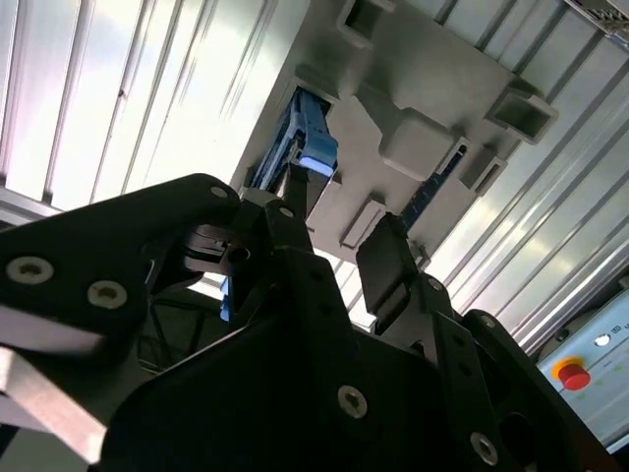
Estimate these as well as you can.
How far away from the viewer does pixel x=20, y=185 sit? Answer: Roughly 354 mm from the viewpoint.
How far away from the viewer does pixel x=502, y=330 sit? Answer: Roughly 113 mm from the viewpoint.
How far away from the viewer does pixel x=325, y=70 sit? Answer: Roughly 308 mm from the viewpoint.
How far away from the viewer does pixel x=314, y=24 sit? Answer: Roughly 292 mm from the viewpoint.
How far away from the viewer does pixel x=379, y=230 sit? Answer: Roughly 150 mm from the viewpoint.
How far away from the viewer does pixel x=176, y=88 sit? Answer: Roughly 318 mm from the viewpoint.
